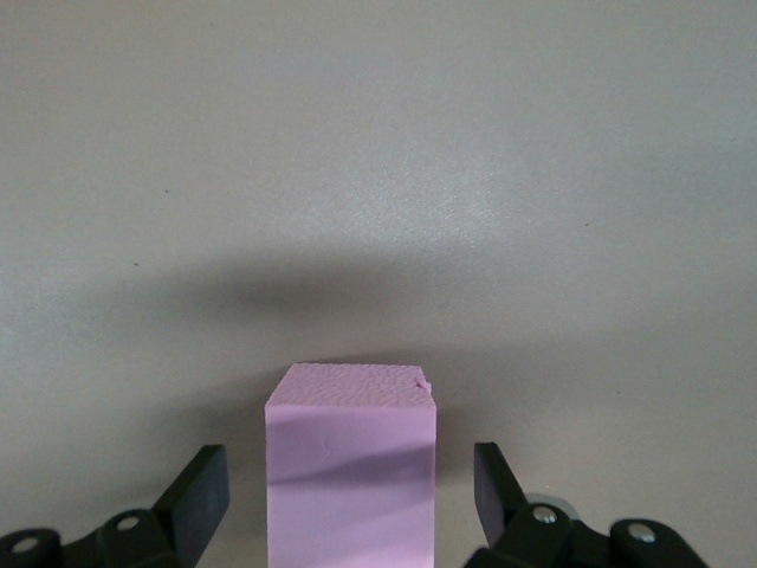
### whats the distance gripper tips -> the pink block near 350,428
I estimate 1.3 cm.

